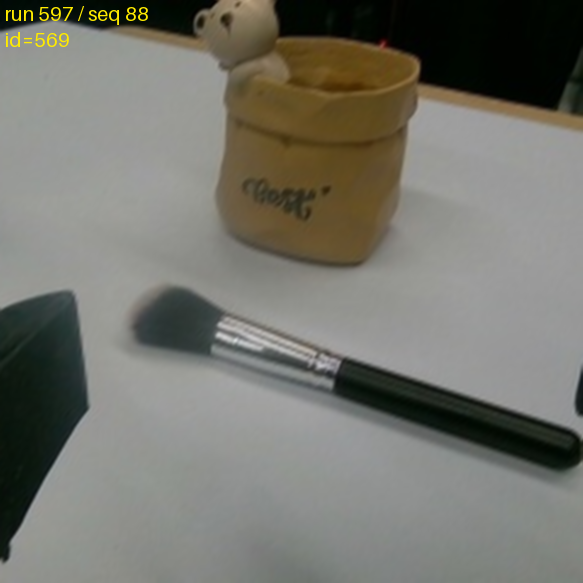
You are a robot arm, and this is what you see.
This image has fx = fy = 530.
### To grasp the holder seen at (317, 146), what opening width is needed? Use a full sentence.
The estimated width of the holder seen at (317, 146) is 7.4 centimetres.

